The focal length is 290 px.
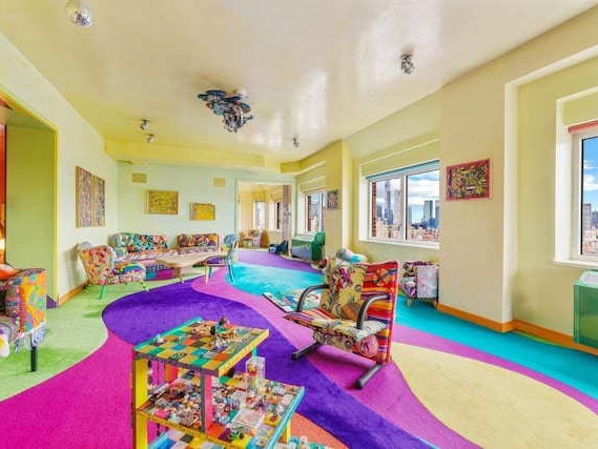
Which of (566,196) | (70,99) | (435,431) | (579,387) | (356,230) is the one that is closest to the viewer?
(435,431)

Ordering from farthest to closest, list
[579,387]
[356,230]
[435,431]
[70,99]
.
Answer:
[356,230], [70,99], [579,387], [435,431]

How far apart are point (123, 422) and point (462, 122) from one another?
13.3 ft

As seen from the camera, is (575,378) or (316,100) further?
(316,100)

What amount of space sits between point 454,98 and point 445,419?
327 centimetres

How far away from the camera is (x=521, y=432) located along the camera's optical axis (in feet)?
5.21

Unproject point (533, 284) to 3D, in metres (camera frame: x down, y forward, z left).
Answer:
(0.61, 2.94, -2.39)

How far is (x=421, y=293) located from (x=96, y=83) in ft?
15.6

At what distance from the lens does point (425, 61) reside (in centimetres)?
293

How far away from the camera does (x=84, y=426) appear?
1624mm

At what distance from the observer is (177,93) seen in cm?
371

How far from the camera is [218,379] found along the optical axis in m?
1.62

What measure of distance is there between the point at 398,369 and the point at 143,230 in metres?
6.62

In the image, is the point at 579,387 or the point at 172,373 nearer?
the point at 172,373

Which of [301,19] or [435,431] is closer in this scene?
[435,431]

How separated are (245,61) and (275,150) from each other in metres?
3.84

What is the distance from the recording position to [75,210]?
4229mm

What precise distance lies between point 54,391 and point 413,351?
8.92 feet

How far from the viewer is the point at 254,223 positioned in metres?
12.7

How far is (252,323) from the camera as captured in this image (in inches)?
127

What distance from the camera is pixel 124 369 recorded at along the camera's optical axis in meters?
2.22

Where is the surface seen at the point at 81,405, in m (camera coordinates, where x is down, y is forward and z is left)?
(1.12, 1.80, 1.35)

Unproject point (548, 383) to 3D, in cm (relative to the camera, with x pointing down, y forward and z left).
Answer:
(113, 205, -177)
